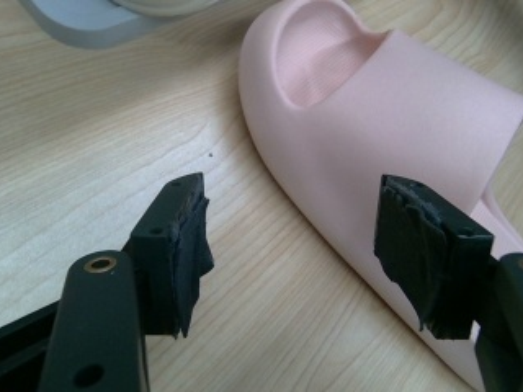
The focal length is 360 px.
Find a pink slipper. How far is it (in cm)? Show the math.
Pixel: (365, 108)
Endpoints: (307, 217), (462, 67)
Apparent size = sqrt((462 - 307)^2 + (217 - 67)^2) = 216 px
Physical size: about 10.3 cm
Distance from the camera = focal length * physical size / apparent size = 360 * 10.3 / 216 = 17.2 cm
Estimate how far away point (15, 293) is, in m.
0.13
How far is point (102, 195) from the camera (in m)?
0.15
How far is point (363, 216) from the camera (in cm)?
16.3
